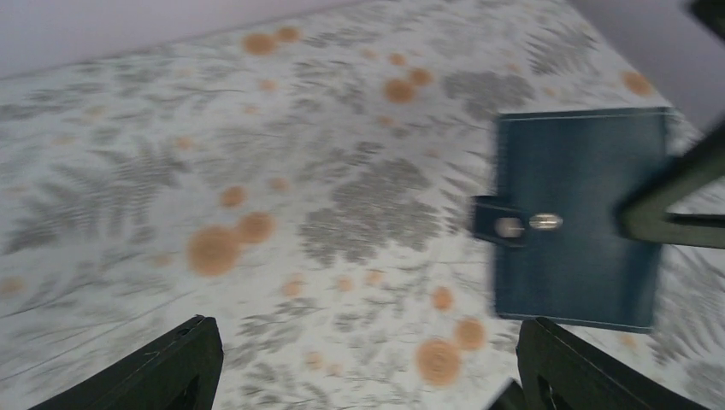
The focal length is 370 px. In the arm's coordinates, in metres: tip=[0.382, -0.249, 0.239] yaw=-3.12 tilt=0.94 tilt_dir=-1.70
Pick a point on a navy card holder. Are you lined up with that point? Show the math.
Navy card holder: pixel (574, 275)
Where the gripper would land if lowered straight down: (319, 379)
Offset right in the image ≈ 0.110 m
Offset up in the image ≈ 0.037 m
Image right, in the arm's axes = (cos(yaw), sin(yaw)) = (cos(-3.12), sin(-3.12)) = (-1.000, -0.022)
Image up, in the arm's axes = (-sin(yaw), cos(yaw)) = (0.022, -1.000)
Move = offset right × image right + offset up × image up = 0.110 × (-1.000, -0.022) + 0.037 × (0.022, -1.000) = (-0.109, -0.039) m
Goal = tip + move = (0.382, -0.249) + (-0.109, -0.039) = (0.273, -0.288) m
Length of the move = √((-0.109)² + (-0.039)²) = 0.116 m
Lined up (within 0.02 m)? 0.116 ≥ 0.02, so no
